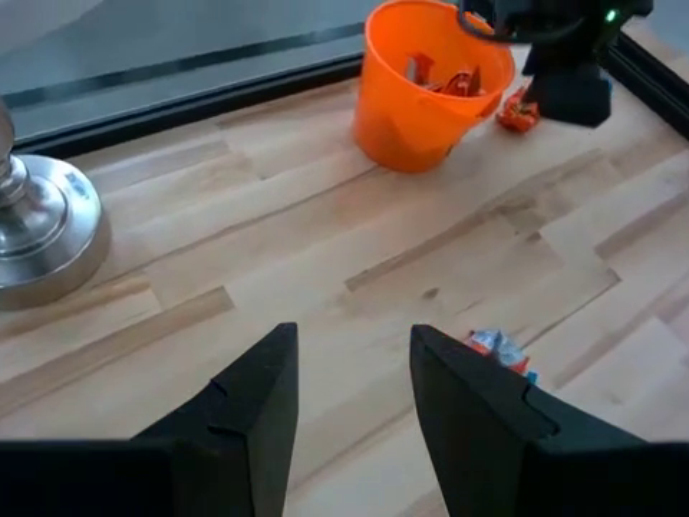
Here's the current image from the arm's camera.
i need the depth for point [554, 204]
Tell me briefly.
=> Its depth is about 52.8 centimetres.
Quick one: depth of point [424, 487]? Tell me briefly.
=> 34.2 centimetres or so.
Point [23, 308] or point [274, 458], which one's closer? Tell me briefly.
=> Point [274, 458] sits closer.
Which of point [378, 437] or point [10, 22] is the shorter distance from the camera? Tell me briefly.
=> point [10, 22]
